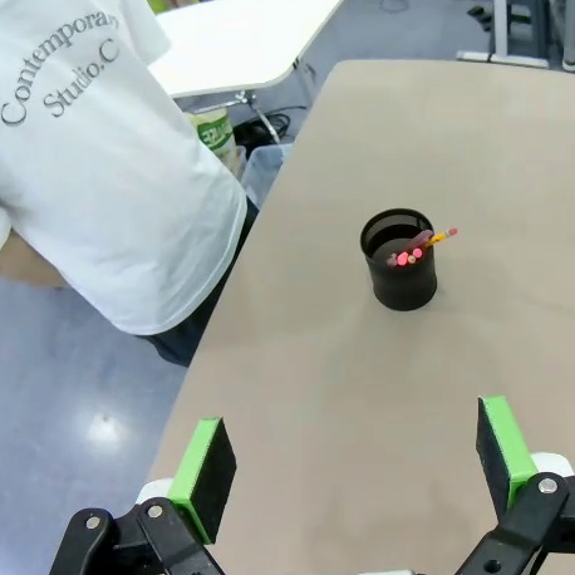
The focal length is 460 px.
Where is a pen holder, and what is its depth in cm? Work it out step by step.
Location: (402, 289)
Edge pixels: (394, 208), (402, 310)
Apparent size = √((402 − 394)² + (310 − 208)²) = 102 px
Real size ≈ 12.3 cm
Distance from the camera = focal length × real size / apparent size = 460 × 12.3 / 102 = 55.5 cm
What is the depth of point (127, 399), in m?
1.68
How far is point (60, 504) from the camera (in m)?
1.49
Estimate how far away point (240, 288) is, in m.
0.63
